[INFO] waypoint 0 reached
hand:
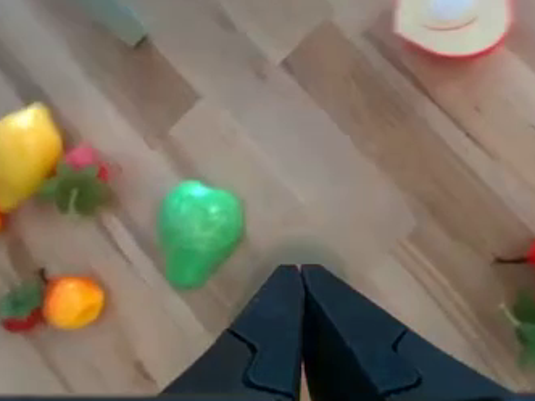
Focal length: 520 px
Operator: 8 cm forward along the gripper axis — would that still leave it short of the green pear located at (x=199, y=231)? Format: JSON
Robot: {"estimate": true}
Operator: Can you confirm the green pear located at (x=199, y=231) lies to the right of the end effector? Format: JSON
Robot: {"estimate": false}
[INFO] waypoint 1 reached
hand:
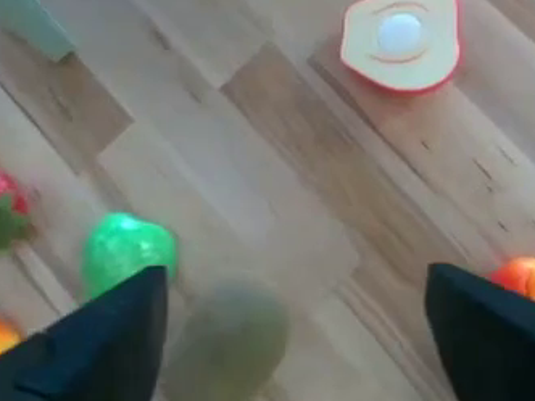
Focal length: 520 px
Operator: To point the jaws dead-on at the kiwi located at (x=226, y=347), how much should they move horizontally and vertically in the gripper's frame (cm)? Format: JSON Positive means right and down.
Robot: {"right_cm": -2.4, "down_cm": 8.6}
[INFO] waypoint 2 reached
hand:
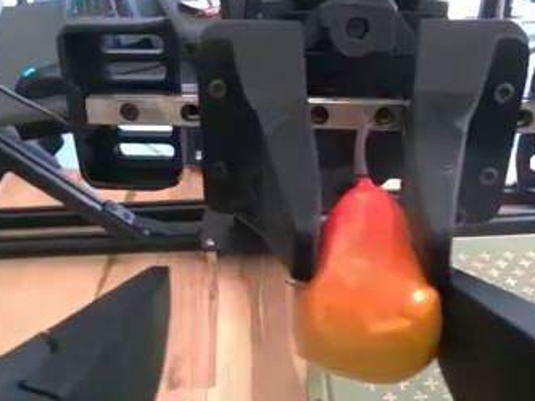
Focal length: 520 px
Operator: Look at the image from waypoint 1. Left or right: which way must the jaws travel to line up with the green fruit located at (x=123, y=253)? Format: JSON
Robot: {"estimate": "left"}
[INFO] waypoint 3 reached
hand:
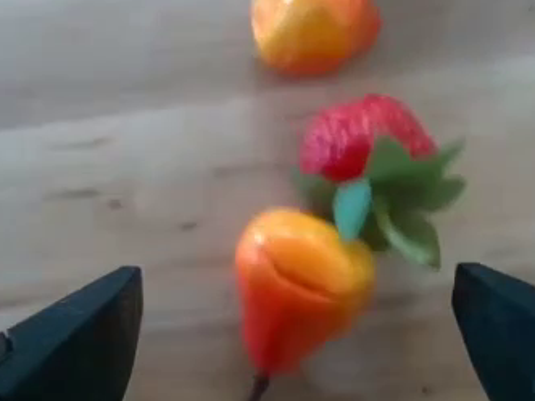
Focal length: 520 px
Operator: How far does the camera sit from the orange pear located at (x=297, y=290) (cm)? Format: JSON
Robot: {"estimate_cm": 10.4}
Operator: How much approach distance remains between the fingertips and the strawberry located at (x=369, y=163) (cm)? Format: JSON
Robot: {"estimate_cm": 0.6}
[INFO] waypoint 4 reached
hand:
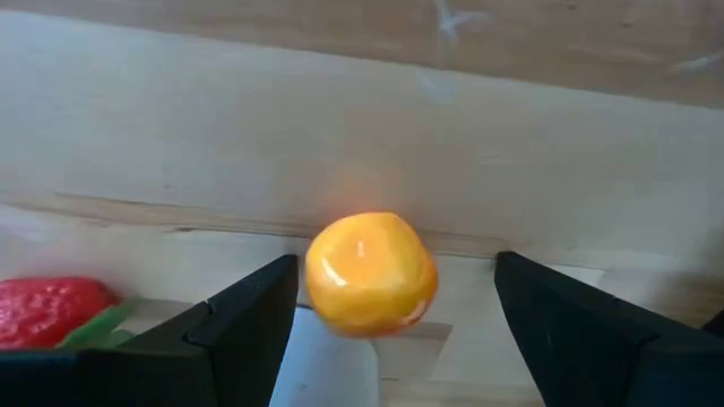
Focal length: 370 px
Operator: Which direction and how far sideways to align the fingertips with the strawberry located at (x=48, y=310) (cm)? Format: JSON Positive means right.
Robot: {"right_cm": -9.8}
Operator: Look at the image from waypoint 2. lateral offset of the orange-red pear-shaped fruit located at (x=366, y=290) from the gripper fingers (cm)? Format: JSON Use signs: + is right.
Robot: {"right_cm": 0.8}
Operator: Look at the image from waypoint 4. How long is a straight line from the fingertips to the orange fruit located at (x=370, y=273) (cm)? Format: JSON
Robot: {"estimate_cm": 3.2}
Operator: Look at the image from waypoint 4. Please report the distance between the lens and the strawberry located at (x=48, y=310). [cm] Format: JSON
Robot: {"estimate_cm": 9.9}
